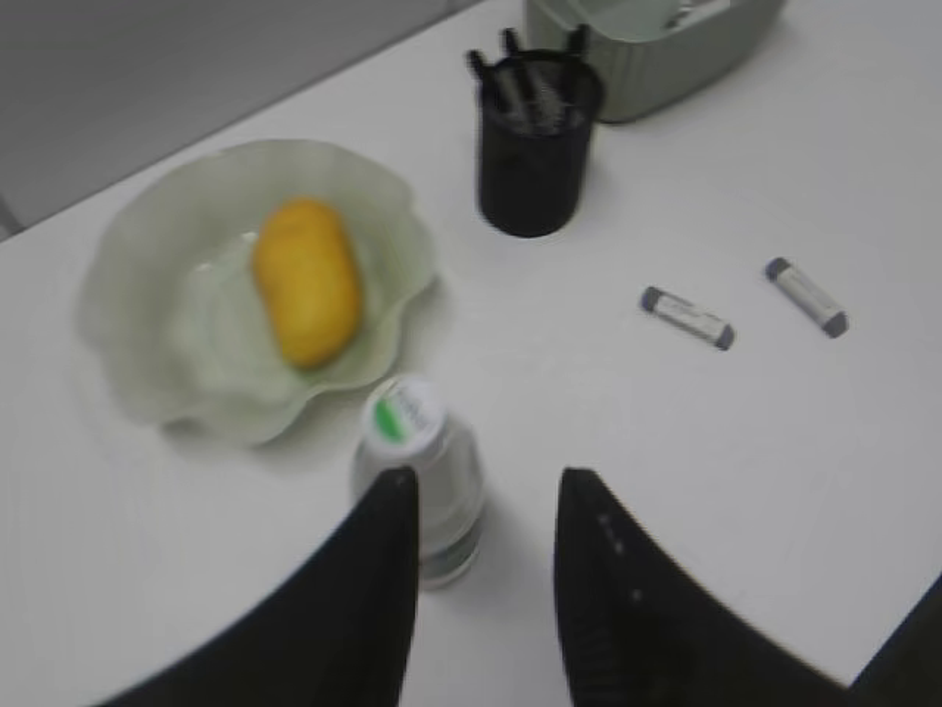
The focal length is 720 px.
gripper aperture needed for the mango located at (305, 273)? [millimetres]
~59 mm.
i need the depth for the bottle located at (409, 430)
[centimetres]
~26.1 cm.
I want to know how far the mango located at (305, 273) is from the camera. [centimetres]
~43.9 cm.
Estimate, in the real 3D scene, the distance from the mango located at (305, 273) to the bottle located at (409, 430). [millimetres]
~207 mm.
